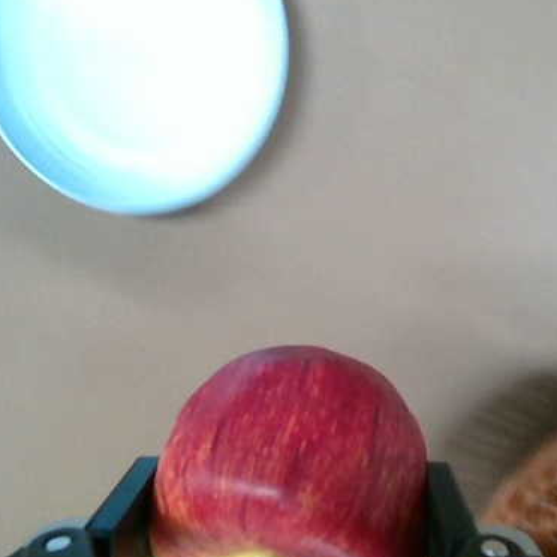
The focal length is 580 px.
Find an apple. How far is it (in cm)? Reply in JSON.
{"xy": [286, 530], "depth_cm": 11.7}
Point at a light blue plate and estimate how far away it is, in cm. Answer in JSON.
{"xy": [126, 41], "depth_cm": 36.1}
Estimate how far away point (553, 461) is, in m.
0.334
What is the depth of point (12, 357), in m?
0.430
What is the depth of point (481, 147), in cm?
36.0
